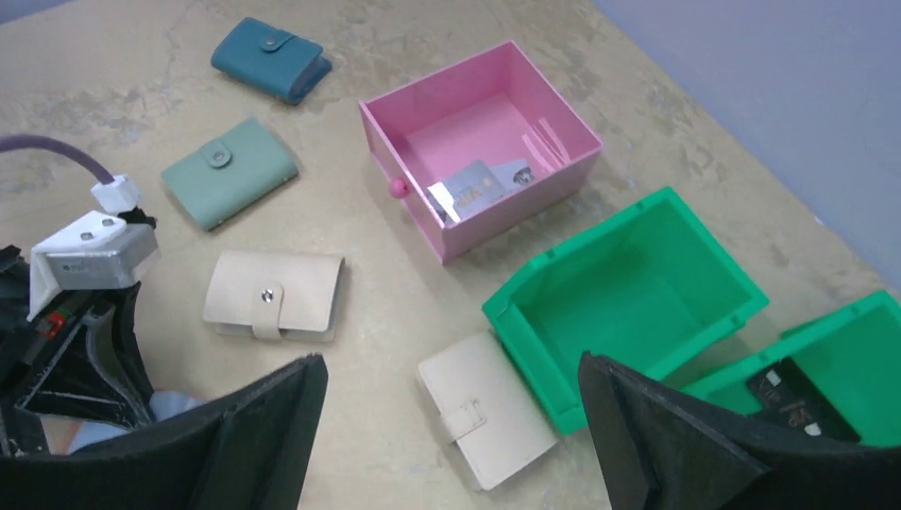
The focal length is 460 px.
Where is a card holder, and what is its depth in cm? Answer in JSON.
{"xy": [270, 58], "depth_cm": 49.4}
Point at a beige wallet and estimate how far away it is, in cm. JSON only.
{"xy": [273, 287], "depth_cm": 38.4}
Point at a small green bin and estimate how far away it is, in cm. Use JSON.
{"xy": [636, 294], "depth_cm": 42.8}
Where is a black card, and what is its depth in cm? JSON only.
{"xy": [799, 409], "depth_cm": 38.7}
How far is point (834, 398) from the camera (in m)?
0.40
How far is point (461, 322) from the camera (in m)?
0.41
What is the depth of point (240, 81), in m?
0.51
